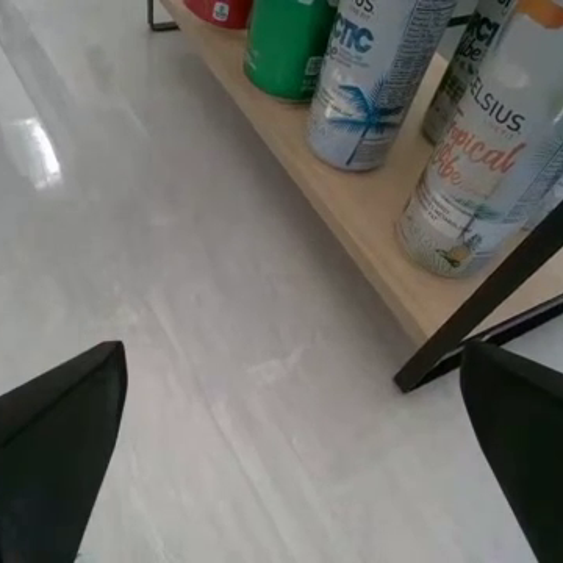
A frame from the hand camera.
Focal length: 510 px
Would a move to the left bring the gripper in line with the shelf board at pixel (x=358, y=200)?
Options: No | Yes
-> No
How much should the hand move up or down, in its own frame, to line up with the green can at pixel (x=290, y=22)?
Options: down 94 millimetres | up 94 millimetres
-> up 94 millimetres
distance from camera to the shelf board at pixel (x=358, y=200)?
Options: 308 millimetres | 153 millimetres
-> 308 millimetres
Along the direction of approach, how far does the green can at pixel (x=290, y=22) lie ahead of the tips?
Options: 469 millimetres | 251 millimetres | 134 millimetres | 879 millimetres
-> 251 millimetres
